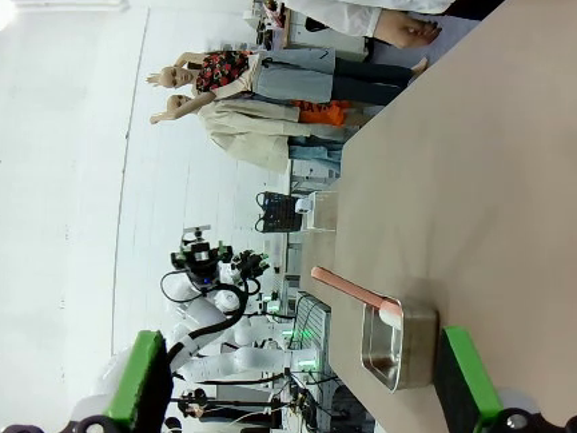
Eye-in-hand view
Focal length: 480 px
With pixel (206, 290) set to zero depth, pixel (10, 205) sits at 2.57 metres.
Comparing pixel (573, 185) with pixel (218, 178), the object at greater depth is pixel (218, 178).
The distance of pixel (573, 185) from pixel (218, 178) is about 3.86 metres.
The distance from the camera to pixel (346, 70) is 2.95 metres.
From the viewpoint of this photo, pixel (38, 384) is 3.65 metres away.
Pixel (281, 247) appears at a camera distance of 4.14 metres.
